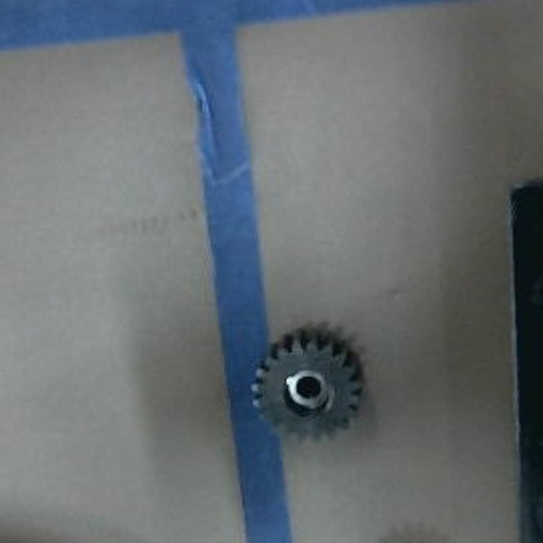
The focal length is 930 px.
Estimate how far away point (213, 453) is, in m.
0.199
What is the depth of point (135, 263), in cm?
18.8
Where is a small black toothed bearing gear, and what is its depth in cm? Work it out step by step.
Pixel: (309, 385)
Endpoints: (253, 384), (361, 384)
Size in pixels = 361 - 253 = 108 px
Real size ≈ 2.2 cm
Depth = focal length · real size / size in pixels = 930 · 2.2 / 108 = 18.9 cm
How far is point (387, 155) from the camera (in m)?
0.180
